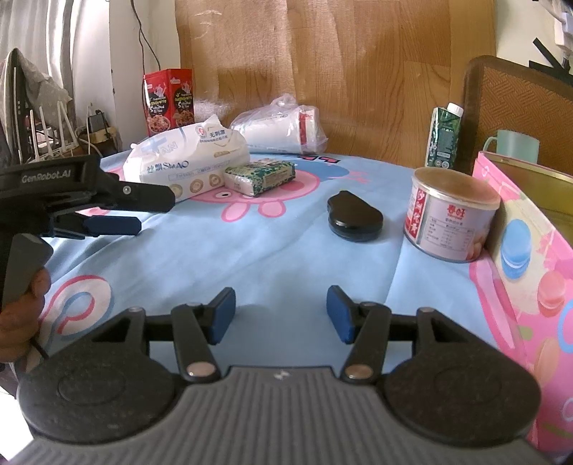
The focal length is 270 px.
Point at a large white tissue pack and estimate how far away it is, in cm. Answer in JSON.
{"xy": [186, 161], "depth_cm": 28.5}
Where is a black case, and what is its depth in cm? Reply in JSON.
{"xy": [355, 216], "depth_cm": 22.6}
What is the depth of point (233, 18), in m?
0.473
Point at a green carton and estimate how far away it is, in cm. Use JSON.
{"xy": [444, 138], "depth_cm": 34.4}
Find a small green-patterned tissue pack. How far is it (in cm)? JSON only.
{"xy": [260, 175], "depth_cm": 29.9}
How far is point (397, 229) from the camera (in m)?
0.230
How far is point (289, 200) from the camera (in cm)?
28.8
